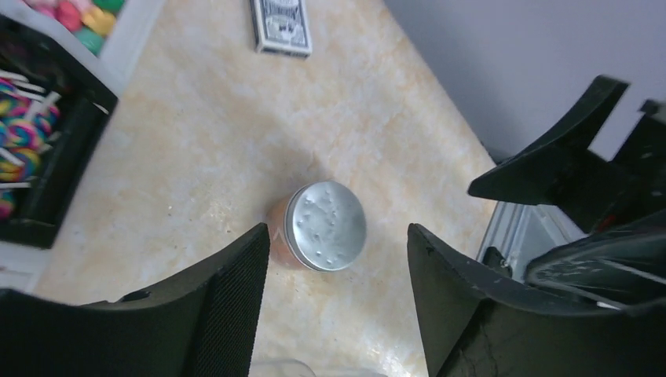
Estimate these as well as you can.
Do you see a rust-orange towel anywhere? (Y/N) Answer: N
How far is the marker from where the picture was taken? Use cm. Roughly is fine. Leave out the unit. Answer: not in the image
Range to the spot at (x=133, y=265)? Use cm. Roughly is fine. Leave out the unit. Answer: 27
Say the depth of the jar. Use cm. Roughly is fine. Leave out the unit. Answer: 30
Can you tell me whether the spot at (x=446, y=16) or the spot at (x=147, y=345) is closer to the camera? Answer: spot at (x=147, y=345)
